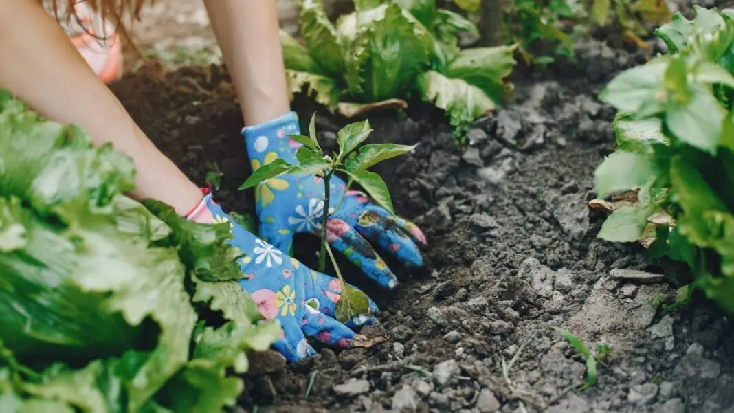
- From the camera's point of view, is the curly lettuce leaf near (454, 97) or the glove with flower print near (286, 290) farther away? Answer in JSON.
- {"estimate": "curly lettuce leaf"}
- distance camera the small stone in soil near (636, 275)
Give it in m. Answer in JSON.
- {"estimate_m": 0.945}
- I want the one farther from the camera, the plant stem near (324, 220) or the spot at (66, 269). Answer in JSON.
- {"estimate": "plant stem near (324, 220)"}
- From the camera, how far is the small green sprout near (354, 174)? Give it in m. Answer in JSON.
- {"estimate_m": 0.891}
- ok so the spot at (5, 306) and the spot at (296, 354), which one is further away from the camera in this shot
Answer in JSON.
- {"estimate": "spot at (296, 354)"}
